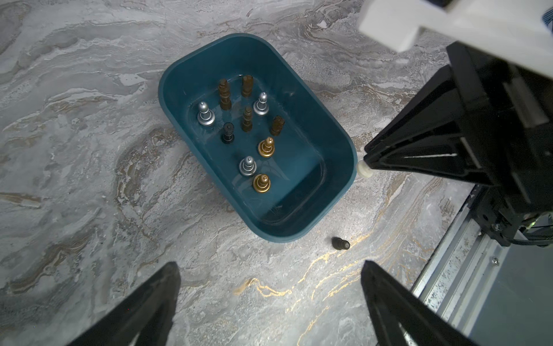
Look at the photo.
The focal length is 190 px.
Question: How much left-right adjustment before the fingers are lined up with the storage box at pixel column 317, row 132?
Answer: Probably 6.5 centimetres to the right.

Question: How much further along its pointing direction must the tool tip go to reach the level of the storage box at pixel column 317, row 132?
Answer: 20.7 centimetres from the fingertips.

